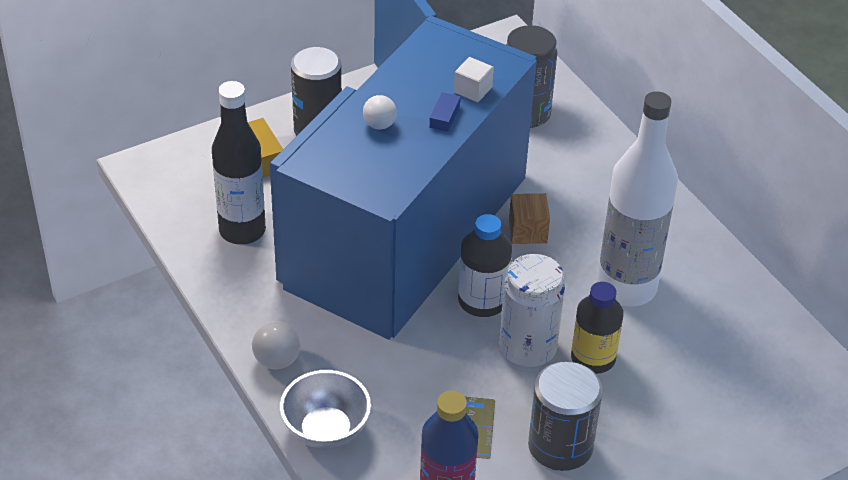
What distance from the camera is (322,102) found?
2132 mm

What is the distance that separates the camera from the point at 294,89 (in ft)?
7.01

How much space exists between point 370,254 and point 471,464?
11.41 inches

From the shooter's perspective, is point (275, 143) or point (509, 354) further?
point (275, 143)

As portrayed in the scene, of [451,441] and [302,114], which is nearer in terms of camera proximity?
[451,441]

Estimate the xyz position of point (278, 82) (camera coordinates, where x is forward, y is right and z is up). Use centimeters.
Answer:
(273.2, -24.5, 26.5)

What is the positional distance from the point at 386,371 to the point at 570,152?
1.503 ft

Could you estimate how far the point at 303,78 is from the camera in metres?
2.11

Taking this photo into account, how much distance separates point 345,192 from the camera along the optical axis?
6.027 ft

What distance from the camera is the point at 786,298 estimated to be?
2014 millimetres

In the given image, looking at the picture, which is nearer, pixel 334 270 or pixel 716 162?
pixel 334 270

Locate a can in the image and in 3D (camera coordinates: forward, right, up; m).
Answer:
[564, 416], at (1.745, 0.151, -0.190)

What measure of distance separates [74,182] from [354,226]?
93.6cm

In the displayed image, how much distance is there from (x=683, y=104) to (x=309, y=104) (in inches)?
19.53

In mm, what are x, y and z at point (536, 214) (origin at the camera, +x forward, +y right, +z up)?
(2042, 142, 32)

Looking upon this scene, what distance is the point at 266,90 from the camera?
2.73 m

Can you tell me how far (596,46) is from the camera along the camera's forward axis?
2306 mm

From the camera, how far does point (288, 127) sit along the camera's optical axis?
2213 millimetres

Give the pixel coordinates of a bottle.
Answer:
[484,268]
